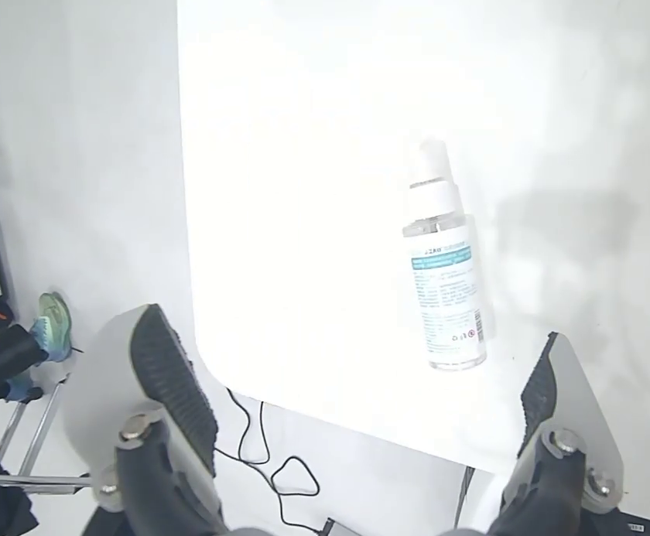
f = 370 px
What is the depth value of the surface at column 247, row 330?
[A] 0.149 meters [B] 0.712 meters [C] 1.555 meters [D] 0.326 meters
[D]

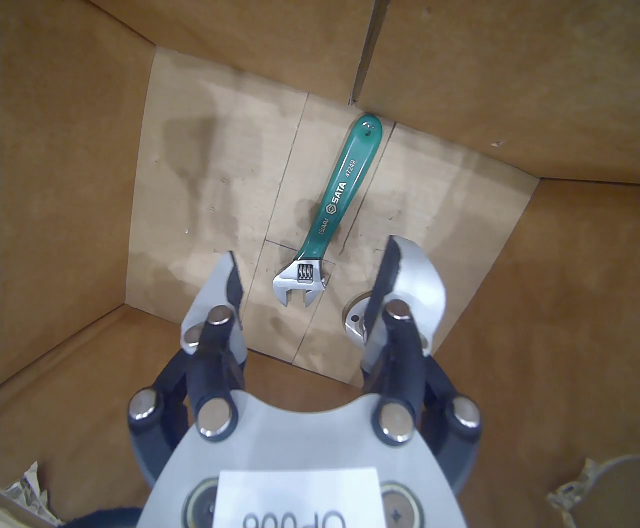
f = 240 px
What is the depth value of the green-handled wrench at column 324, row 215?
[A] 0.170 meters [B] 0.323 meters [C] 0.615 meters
[A]

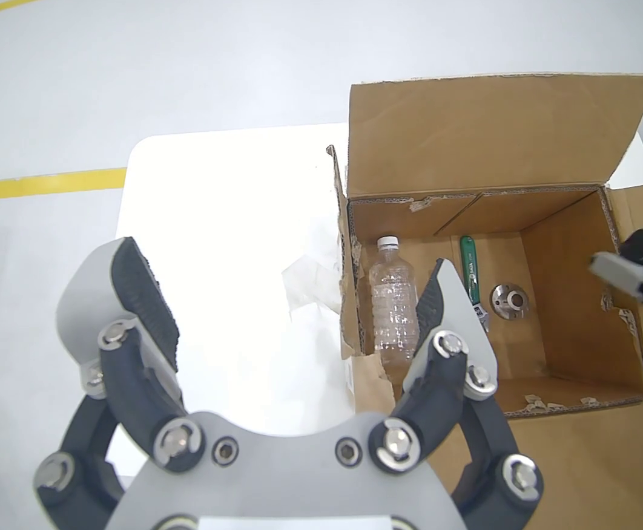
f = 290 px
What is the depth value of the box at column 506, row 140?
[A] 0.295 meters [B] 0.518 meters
[A]

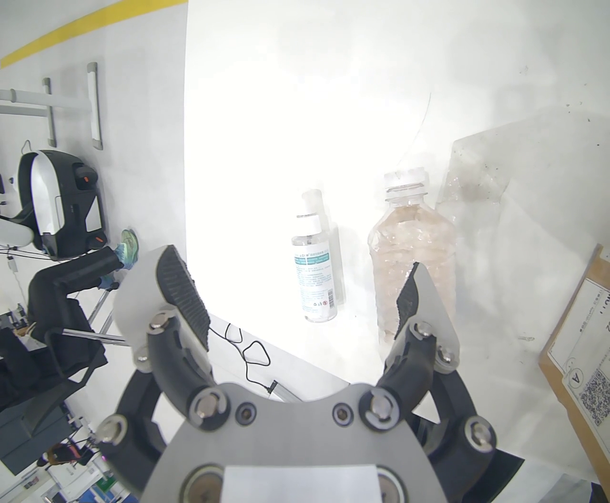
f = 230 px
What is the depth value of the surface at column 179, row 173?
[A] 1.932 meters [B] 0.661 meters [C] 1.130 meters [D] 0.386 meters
[C]

